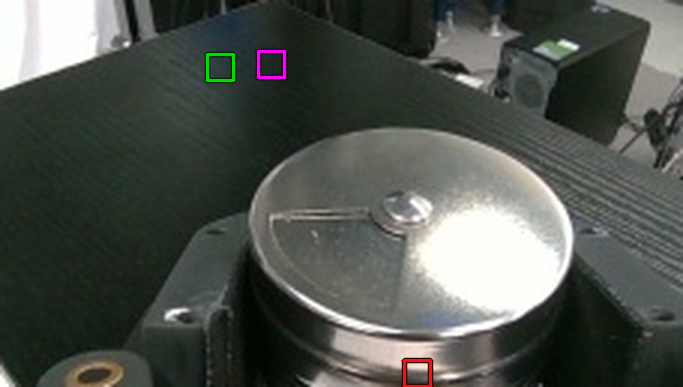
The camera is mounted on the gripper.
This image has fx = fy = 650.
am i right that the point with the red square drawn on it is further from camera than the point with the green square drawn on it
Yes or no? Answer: No
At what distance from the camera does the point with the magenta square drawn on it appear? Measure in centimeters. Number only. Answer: 28.5
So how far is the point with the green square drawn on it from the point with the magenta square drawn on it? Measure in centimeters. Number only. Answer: 2.2
